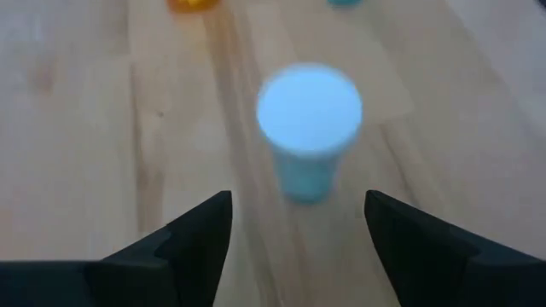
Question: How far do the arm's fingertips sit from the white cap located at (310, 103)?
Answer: The white cap located at (310, 103) is 5.0 centimeters away.

